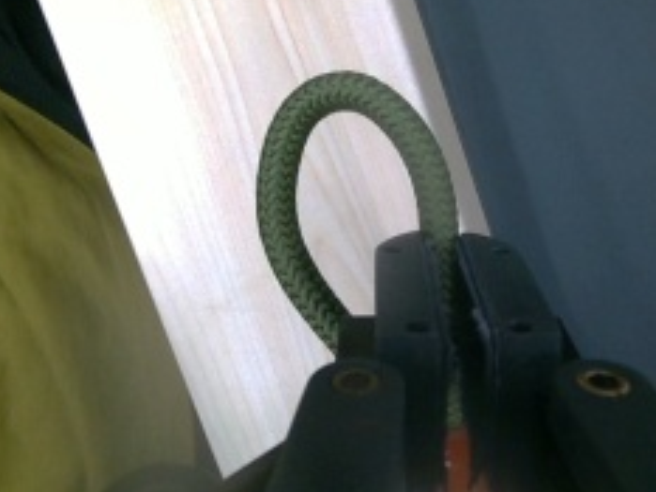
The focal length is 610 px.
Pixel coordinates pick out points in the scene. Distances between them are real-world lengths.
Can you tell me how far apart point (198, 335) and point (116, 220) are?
0.315 ft

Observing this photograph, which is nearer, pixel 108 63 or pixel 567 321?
pixel 567 321

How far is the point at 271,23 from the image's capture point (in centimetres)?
22.4

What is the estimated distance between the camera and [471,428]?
86 mm

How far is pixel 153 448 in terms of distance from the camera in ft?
1.008

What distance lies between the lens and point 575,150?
0.205 metres

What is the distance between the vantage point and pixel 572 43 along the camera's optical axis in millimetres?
201

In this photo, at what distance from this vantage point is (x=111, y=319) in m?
0.296

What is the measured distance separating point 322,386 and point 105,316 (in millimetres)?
247

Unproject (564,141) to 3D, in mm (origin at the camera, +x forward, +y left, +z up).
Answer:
(206, -82, 36)

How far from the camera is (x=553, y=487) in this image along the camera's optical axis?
0.073 metres

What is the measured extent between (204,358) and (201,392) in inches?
0.54

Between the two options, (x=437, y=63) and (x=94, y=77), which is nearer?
(x=437, y=63)

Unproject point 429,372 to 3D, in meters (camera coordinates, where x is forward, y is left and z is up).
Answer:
(0.077, -0.013, -0.016)

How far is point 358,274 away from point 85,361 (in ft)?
0.465

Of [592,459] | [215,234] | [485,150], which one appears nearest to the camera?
[592,459]

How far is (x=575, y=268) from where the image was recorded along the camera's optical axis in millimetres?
210

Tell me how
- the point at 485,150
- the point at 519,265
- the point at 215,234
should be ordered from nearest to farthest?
1. the point at 519,265
2. the point at 485,150
3. the point at 215,234

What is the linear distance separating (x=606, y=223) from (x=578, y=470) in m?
0.165

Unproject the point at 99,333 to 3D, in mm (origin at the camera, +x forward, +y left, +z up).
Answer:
(293, 104, -40)

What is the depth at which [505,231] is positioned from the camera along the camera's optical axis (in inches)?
8.40

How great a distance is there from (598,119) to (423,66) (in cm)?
6.3

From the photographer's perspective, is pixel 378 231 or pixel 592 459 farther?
pixel 378 231
